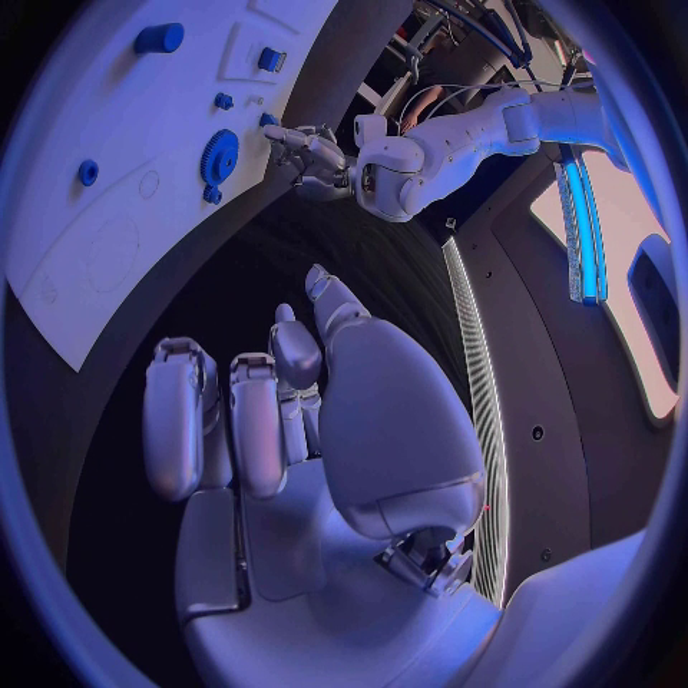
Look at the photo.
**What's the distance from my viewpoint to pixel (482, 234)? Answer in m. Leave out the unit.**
2.009

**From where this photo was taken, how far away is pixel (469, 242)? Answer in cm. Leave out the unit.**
218.6

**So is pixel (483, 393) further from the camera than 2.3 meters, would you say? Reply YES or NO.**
NO

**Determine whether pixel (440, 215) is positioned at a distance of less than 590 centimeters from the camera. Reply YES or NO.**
YES

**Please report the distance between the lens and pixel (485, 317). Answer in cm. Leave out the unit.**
157.2

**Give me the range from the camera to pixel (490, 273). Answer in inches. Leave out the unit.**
66.6

